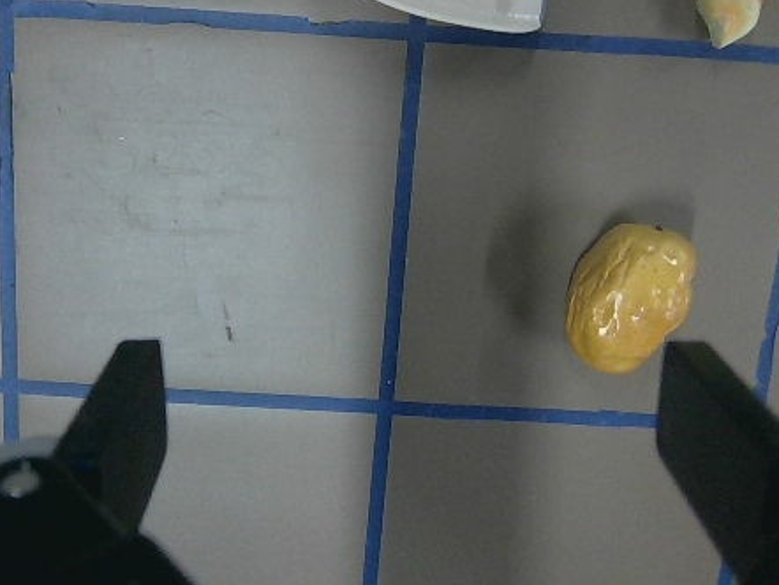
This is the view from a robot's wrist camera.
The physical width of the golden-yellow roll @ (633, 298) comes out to 6.8 cm.
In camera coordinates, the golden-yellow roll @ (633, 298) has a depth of 45.7 cm.
